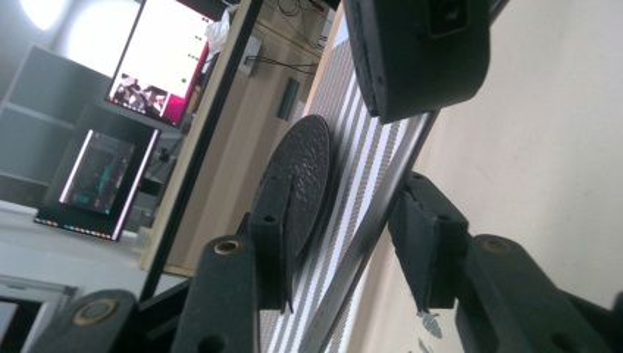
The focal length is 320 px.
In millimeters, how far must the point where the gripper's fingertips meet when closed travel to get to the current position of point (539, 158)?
104

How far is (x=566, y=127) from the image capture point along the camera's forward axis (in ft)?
0.467

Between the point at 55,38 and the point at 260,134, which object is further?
the point at 55,38

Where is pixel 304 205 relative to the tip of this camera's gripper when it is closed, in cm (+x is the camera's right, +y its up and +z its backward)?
(-1.7, -2.4, -22.9)

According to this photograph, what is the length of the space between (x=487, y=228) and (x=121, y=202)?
5.788ft

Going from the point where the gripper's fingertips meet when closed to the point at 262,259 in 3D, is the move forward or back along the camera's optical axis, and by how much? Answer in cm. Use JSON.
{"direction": "back", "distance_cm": 3.6}

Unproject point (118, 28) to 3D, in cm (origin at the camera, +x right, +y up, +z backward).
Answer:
(-135.1, 102.5, -220.4)

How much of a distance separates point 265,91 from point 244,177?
41.3 centimetres

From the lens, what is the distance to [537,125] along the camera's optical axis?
0.508ft

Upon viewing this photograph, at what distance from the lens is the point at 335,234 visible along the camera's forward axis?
0.283 m

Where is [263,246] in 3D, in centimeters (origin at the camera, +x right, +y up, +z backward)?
(-1.2, -1.7, -7.6)

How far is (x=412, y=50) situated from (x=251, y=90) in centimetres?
148.9

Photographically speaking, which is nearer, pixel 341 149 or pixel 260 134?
pixel 341 149

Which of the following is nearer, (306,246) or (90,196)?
(306,246)

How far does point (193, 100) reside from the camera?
1.671m

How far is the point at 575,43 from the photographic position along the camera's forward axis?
0.499 ft

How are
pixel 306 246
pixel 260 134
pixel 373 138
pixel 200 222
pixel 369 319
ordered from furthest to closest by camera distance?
pixel 260 134 → pixel 200 222 → pixel 306 246 → pixel 373 138 → pixel 369 319

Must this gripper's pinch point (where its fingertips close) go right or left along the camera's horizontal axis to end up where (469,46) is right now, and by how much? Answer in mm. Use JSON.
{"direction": "right", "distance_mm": 23}

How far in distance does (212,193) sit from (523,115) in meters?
1.346

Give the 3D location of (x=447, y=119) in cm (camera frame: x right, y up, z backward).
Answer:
(8.9, 3.7, -20.9)

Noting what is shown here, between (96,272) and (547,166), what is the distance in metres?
1.416

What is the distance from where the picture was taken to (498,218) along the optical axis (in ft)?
0.511

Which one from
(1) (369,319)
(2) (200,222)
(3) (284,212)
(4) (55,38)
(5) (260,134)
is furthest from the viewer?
(4) (55,38)

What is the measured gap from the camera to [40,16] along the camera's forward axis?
212.5 centimetres

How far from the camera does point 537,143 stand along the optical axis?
0.498 ft

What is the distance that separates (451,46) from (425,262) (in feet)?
0.158

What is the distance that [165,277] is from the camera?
1.289 metres
